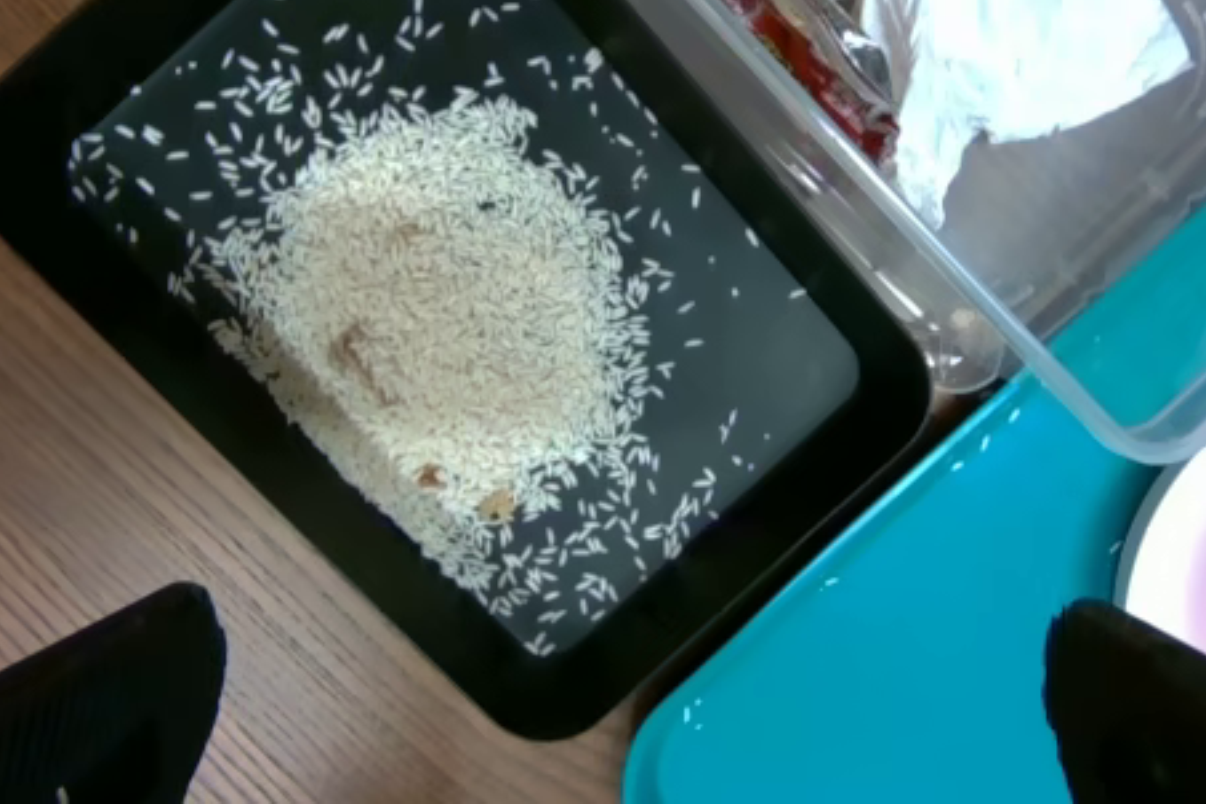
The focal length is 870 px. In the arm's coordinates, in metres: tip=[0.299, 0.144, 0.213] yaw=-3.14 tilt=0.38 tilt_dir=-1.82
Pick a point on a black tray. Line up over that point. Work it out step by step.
Black tray: pixel (59, 97)
Going straight down, the gripper lands at: (575, 369)
Gap right in the picture ≈ -0.165 m
Gap up in the picture ≈ 0.090 m
Picture right, in the arm's axes = (cos(yaw), sin(yaw)) = (cos(-3.14), sin(-3.14)) = (-1.000, -0.002)
Picture up, in the arm's axes = (-sin(yaw), cos(yaw)) = (0.002, -1.000)
Move = gap right · picture right + gap up · picture up = -0.165 · (-1.000, -0.002) + 0.090 · (0.002, -1.000) = (0.165, -0.090) m
New position = tip + move = (0.299, 0.144) + (0.165, -0.090) = (0.464, 0.054) m
Length of the move = √(0.165² + (-0.090)²) = 0.188 m
Lined up before the move (within 0.02 m)? 0.188 ≥ 0.02, so no
